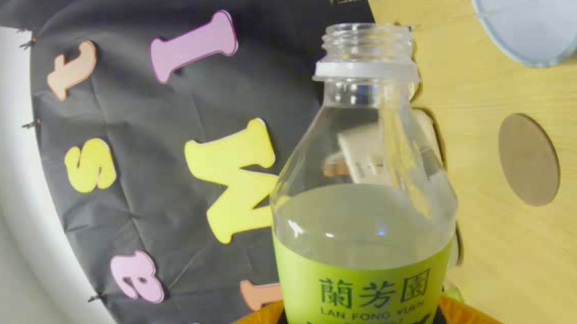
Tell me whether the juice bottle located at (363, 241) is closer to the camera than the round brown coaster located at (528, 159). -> yes
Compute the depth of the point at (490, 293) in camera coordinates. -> The point at (490, 293) lies at roughly 0.445 metres from the camera.
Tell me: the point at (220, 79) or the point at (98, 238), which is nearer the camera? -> Of the point at (220, 79) and the point at (98, 238), the shallower in depth is the point at (220, 79).
